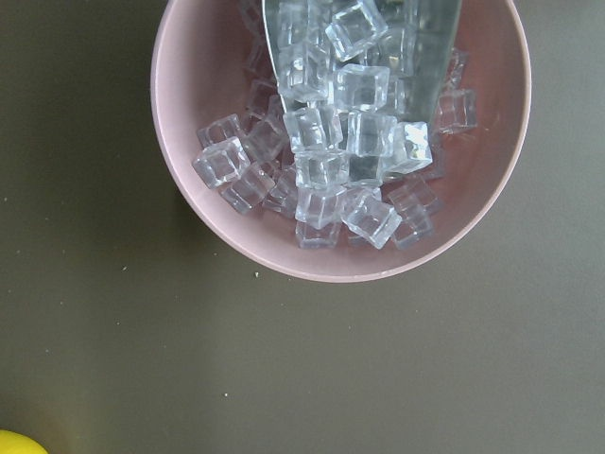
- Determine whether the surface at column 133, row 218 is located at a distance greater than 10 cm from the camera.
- yes
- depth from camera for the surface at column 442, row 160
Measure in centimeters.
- ~29.1 cm
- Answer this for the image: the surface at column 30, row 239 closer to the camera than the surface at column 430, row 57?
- no
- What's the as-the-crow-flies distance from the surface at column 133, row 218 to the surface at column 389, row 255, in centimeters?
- ~19.0 cm
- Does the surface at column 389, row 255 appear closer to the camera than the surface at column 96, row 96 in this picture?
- yes
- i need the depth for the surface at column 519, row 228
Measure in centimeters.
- ~34.4 cm
